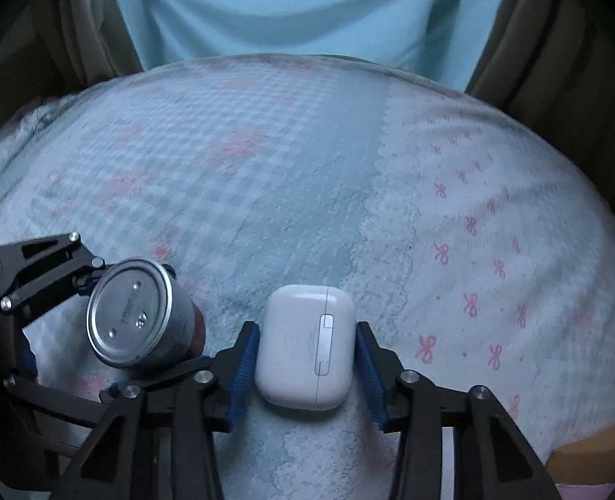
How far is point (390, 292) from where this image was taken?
0.119m

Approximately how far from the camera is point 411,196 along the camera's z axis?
6.04 inches

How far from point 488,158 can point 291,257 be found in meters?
0.221

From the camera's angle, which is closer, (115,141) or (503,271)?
(503,271)

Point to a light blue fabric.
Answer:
(303, 18)

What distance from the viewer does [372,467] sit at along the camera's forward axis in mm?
75

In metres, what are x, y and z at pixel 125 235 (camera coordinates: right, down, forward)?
(-0.120, -0.011, 0.134)

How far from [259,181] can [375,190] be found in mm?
74

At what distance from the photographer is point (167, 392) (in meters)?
0.065

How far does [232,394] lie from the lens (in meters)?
0.066

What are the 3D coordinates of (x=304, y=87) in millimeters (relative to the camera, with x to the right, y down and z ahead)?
(-2, -183, 240)

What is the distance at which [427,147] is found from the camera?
18.7cm

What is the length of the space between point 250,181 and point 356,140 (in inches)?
3.59

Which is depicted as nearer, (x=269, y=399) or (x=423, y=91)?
(x=269, y=399)

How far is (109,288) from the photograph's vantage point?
0.287 ft

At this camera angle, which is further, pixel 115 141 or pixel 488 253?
pixel 115 141

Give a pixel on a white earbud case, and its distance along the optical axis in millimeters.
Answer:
(305, 347), 91 millimeters

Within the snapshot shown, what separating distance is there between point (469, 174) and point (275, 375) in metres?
0.205

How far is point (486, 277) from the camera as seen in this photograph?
12.3 centimetres
